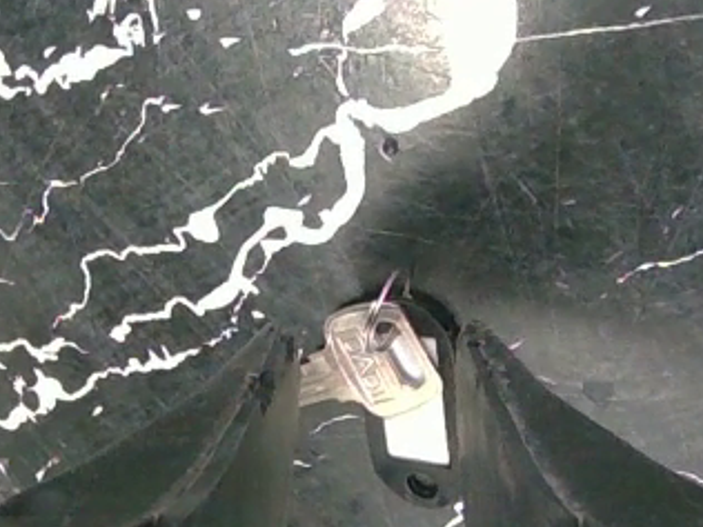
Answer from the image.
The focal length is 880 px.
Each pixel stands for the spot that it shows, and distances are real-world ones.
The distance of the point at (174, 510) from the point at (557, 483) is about 1.3 in.
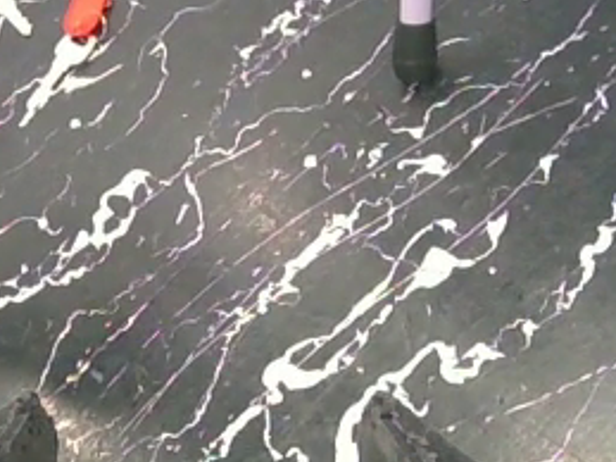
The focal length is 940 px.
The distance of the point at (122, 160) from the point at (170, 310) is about 3.5 in.
